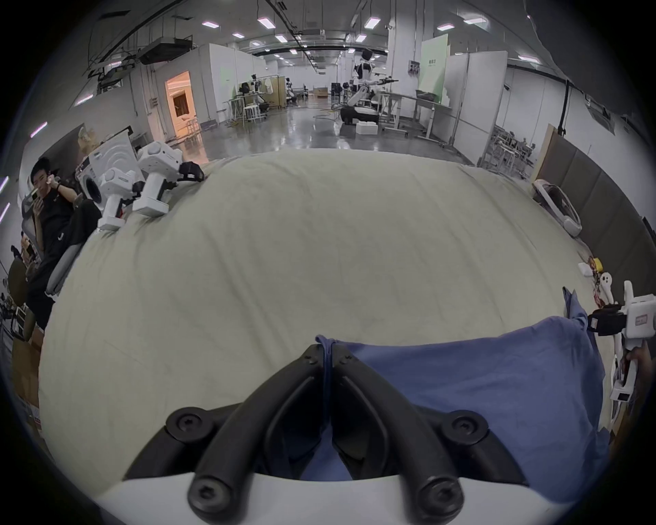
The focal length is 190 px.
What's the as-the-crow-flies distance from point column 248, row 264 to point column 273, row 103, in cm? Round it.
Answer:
713 cm.
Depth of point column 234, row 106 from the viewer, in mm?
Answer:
3986 mm.
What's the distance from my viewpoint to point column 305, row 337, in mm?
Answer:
185 mm.
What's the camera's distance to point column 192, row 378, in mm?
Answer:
146 mm.
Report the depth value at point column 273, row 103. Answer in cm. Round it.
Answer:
477 cm.
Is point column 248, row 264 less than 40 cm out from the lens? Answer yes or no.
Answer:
Yes.
